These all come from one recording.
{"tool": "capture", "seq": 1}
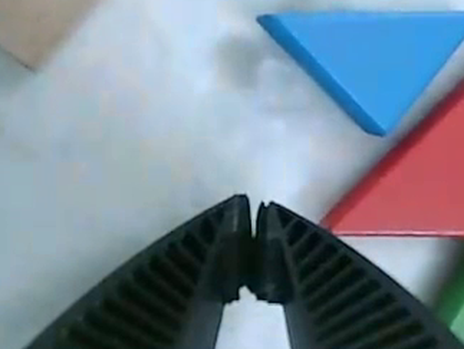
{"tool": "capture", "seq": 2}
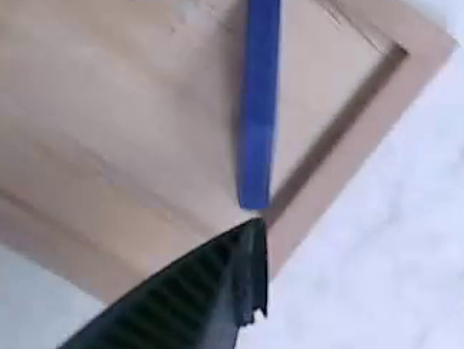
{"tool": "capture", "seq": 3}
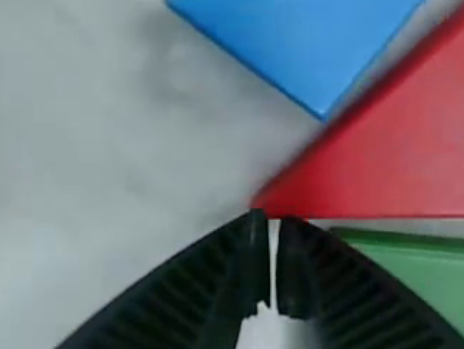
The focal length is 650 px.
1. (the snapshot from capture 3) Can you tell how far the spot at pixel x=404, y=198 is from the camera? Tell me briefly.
120 mm or so.
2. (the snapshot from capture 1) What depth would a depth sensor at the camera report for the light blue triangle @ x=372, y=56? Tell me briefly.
The camera is 125 mm from the light blue triangle @ x=372, y=56.
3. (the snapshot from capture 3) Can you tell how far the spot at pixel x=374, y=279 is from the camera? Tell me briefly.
Close to 105 mm.
